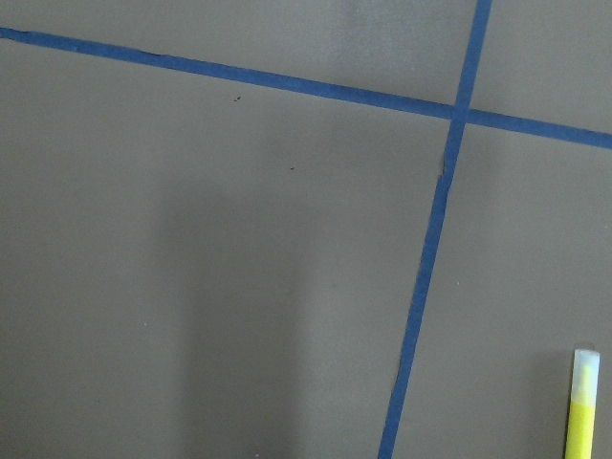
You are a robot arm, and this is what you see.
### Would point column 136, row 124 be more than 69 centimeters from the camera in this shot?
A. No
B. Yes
A

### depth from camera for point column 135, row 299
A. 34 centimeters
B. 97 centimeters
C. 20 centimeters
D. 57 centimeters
A

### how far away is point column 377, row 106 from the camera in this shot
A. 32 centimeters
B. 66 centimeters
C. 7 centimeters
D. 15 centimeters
A

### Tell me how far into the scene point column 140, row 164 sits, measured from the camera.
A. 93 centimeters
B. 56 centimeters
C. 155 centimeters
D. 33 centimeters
D

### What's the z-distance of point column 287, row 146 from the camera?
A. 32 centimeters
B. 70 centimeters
A

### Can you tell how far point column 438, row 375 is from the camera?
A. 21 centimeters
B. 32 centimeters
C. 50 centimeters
B

